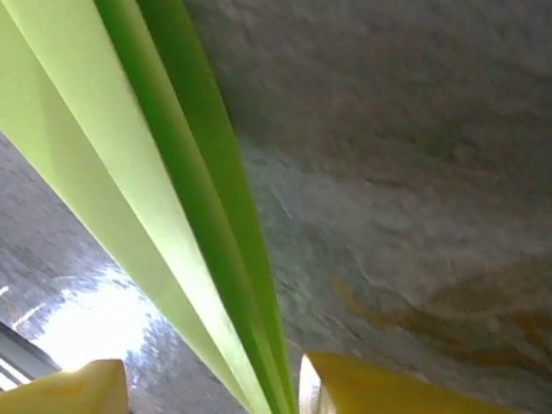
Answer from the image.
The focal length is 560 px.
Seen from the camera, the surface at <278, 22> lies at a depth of 7 cm.
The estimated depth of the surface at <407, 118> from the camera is 7 cm.
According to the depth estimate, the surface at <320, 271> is 9 cm from the camera.
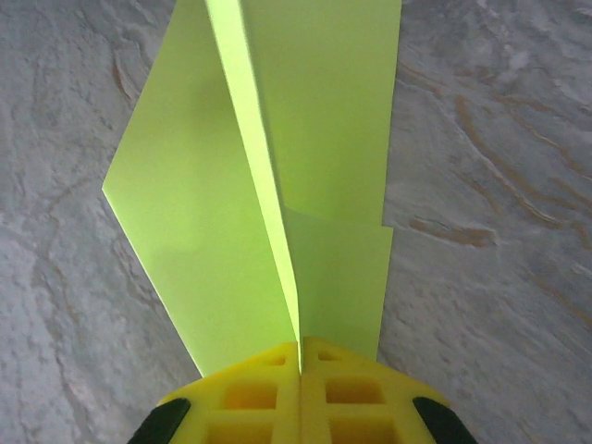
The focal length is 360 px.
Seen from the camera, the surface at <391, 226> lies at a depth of 11 cm.
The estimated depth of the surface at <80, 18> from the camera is 16 cm.
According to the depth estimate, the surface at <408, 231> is 11 cm from the camera.
